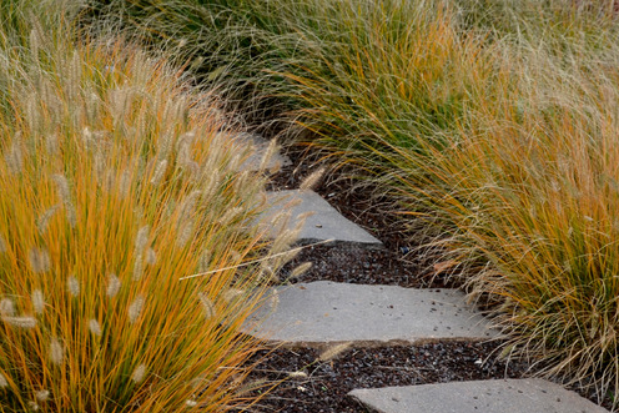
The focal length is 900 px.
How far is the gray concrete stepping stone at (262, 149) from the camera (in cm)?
473.8
